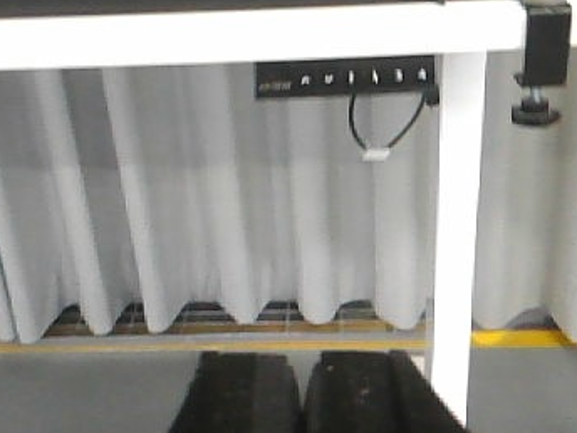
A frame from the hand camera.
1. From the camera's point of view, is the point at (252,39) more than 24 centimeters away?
Yes.
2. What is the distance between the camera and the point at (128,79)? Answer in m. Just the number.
1.370
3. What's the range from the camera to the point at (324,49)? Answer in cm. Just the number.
59.6
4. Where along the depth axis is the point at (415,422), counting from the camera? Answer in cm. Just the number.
9.5
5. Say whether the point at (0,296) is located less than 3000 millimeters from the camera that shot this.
Yes.
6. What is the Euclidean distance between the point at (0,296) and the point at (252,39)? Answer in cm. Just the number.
114.0
